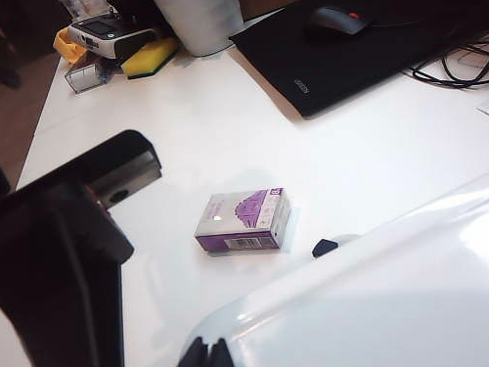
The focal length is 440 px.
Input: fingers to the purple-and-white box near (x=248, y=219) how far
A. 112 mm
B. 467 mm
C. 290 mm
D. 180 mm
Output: C
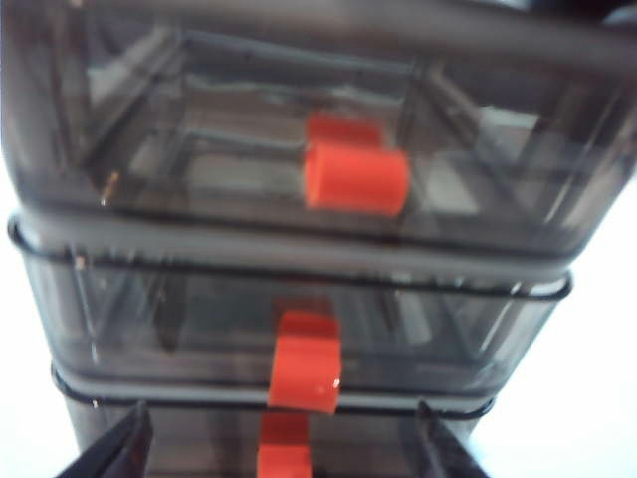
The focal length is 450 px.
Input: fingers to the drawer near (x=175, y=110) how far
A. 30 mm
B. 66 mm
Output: B
